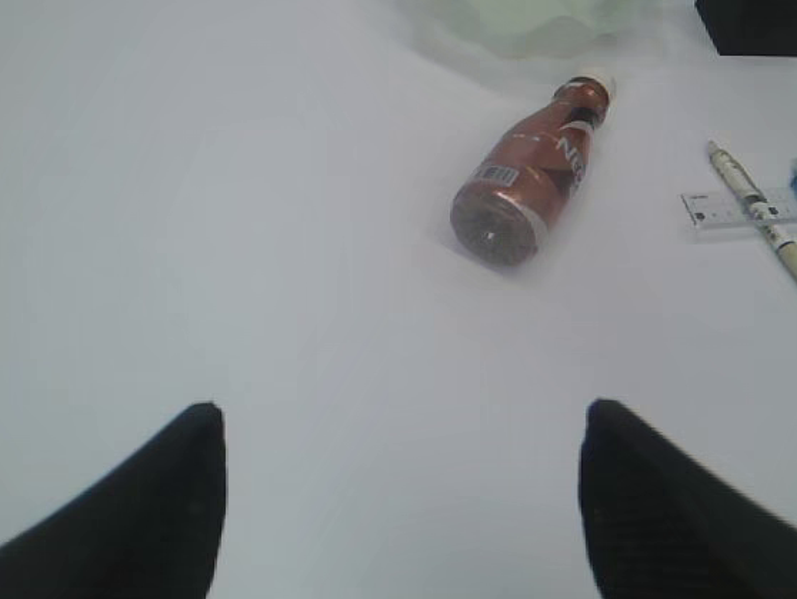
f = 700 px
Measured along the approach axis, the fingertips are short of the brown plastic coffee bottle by 274 millimeters.
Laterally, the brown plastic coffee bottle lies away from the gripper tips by 66 millimeters right.
